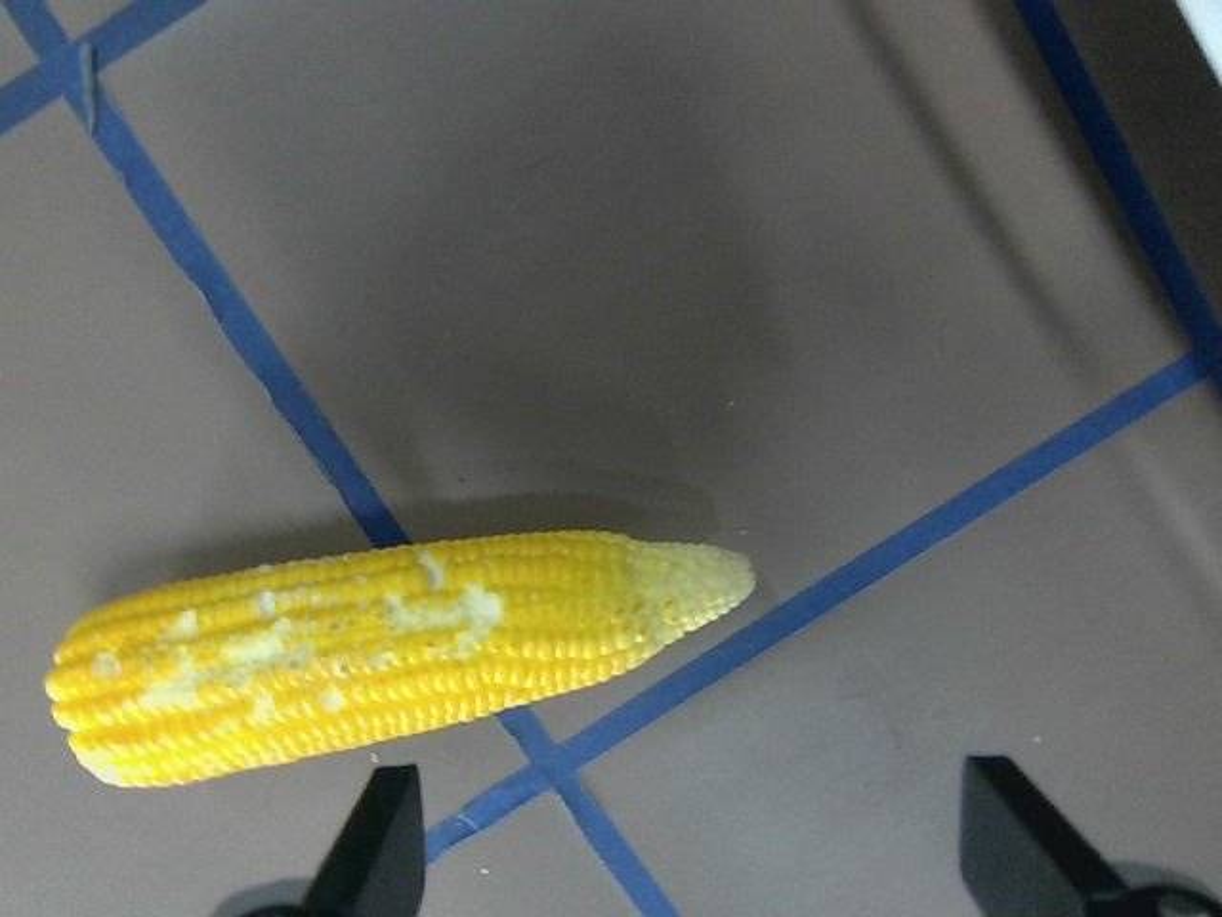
What's the actual width across the corn? In inches, please. Tell me briefly.
Answer: To fit around the corn, the fingers should spread 1.9 inches.
What would the corn measure tip to tip? In inches, please. Tell me briefly.
Answer: The span of the corn along its longest direction is 7.2 inches.
